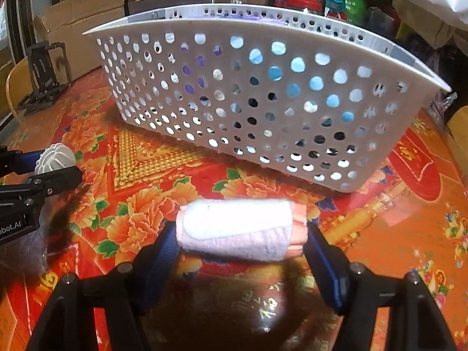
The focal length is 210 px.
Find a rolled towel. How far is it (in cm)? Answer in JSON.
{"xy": [240, 229], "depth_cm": 10.7}
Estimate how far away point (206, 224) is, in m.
0.110
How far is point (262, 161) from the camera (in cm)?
17.2
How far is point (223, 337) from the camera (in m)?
0.098
